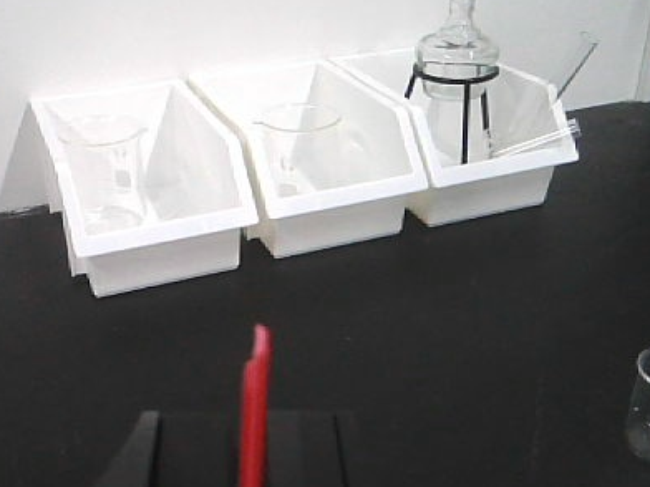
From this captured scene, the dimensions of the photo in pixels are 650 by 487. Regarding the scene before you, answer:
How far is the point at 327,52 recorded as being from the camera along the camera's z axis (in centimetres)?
89.9

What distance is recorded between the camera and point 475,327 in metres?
0.642

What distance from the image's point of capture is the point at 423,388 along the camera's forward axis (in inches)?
22.55

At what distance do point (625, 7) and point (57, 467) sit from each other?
875 millimetres

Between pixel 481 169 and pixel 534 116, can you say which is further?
pixel 534 116

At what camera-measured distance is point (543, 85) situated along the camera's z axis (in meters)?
0.810

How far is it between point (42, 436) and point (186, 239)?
20.5 cm

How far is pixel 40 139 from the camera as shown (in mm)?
739

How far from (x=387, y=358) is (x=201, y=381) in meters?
0.137

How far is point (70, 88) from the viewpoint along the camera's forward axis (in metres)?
0.792

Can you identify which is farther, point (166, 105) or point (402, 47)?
point (402, 47)

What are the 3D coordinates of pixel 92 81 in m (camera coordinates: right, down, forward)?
(-0.231, -0.161, 0.799)

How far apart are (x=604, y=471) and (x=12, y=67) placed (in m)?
0.609

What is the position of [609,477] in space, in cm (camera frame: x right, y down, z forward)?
(16.8, 14.0, 50.4)

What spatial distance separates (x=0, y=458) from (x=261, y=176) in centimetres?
30.4

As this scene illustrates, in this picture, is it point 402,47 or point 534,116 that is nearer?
point 534,116

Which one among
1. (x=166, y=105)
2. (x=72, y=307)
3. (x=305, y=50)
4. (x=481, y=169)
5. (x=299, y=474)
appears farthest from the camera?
(x=305, y=50)

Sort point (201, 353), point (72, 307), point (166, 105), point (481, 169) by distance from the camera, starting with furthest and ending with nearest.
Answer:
1. point (166, 105)
2. point (481, 169)
3. point (72, 307)
4. point (201, 353)

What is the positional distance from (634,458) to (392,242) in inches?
11.87

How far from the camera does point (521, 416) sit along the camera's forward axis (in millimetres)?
550

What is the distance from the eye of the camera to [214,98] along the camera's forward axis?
78.3 cm

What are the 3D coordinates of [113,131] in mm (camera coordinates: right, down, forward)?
(-208, -111, 793)

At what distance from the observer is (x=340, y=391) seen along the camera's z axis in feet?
1.866
